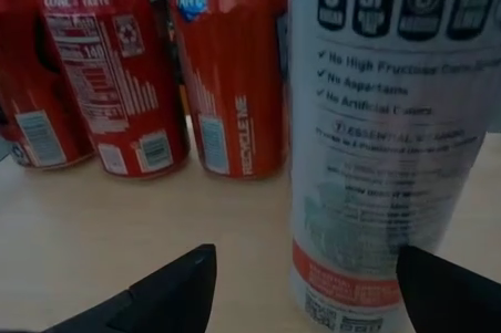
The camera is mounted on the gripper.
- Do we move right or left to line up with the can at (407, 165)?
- right
